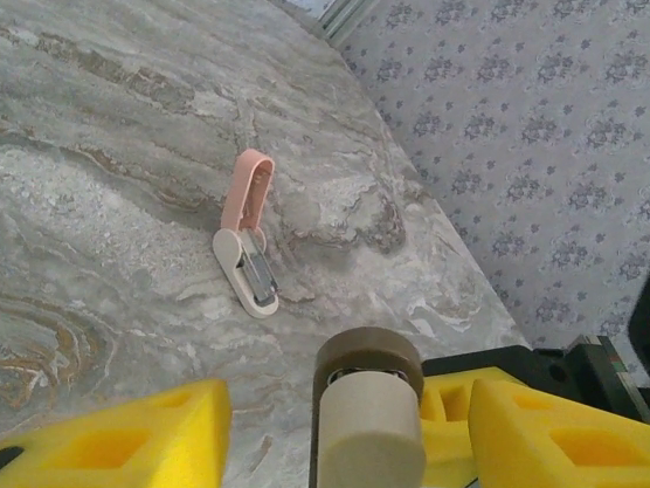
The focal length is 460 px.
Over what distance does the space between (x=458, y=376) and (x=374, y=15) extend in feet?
2.487

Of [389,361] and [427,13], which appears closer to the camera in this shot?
[389,361]

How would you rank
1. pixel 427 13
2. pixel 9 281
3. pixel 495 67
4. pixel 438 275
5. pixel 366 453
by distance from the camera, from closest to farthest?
pixel 366 453 → pixel 9 281 → pixel 438 275 → pixel 495 67 → pixel 427 13

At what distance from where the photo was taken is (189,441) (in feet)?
0.244

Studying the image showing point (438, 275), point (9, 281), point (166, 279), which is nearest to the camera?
point (9, 281)

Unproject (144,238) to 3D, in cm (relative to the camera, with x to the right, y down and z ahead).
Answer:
(-11.3, -0.4, 29.1)

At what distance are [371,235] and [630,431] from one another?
421mm

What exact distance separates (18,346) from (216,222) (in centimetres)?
15.4

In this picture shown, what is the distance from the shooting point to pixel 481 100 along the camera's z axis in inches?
26.62

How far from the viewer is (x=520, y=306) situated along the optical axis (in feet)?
2.233

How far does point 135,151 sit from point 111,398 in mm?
172

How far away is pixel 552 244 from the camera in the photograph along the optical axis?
0.643 meters

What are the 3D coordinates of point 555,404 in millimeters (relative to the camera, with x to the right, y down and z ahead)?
(39, 27, 75)

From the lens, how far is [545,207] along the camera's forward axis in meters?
0.642

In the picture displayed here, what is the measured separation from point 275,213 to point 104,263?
6.27 inches

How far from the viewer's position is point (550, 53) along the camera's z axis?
61.2 centimetres

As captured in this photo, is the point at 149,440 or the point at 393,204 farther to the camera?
the point at 393,204

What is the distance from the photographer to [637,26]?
550mm

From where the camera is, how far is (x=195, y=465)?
7.7 cm

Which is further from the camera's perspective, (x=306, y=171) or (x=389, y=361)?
(x=306, y=171)

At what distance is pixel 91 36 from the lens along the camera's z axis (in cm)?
35.7

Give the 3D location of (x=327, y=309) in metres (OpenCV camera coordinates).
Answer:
(0.003, 0.053, 0.374)

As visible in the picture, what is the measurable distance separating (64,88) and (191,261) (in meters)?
0.146
